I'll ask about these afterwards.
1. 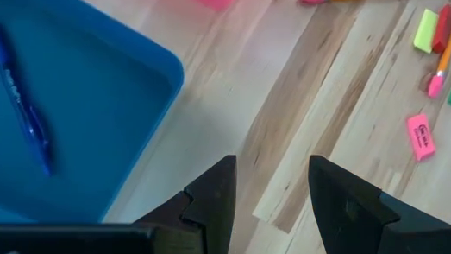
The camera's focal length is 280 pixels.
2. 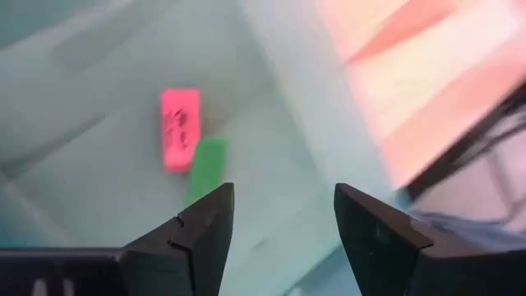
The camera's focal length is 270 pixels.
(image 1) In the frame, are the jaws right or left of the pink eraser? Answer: Left
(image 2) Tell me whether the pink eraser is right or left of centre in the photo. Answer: Left
